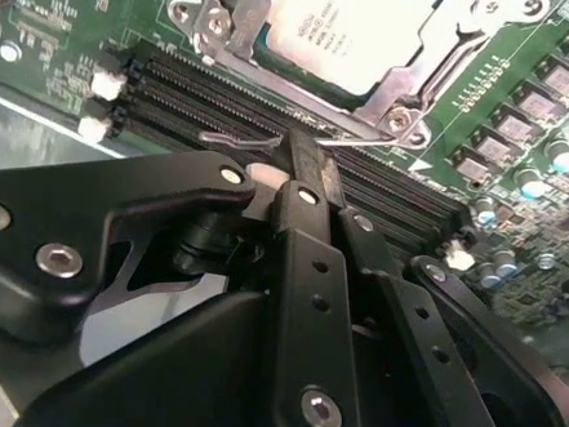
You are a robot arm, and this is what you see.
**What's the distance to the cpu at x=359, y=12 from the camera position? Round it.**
15 cm.

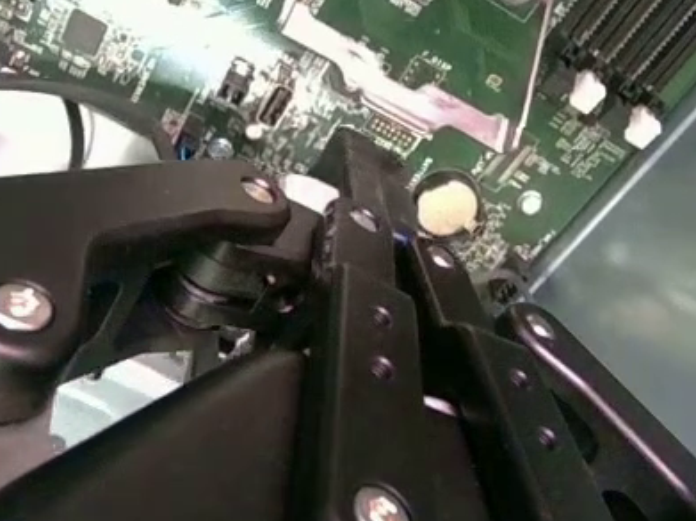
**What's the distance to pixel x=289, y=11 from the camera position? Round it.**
20 cm.

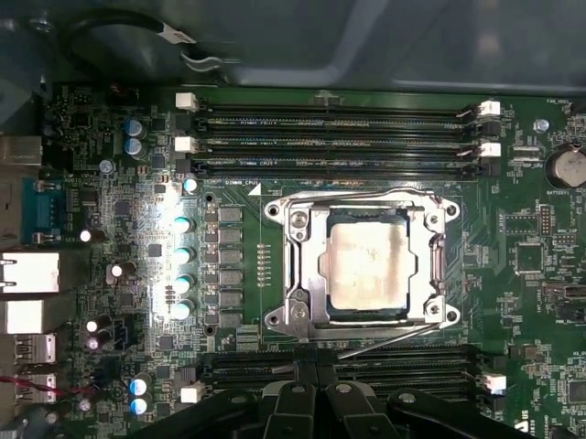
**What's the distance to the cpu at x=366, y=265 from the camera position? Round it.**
18 cm.

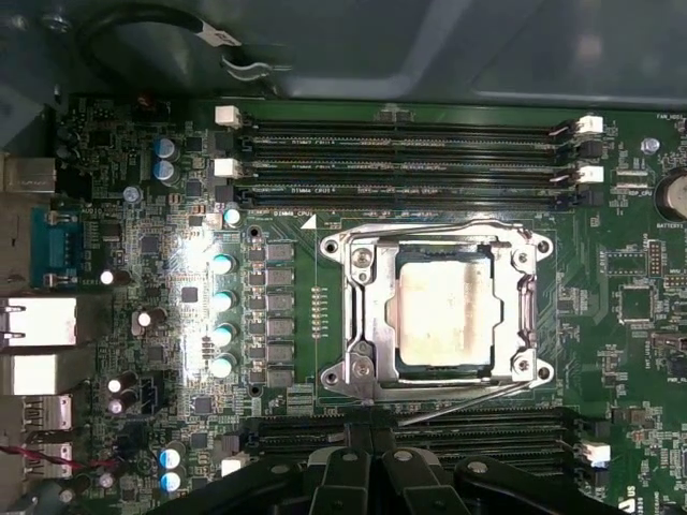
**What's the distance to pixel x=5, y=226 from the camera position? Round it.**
15 cm.

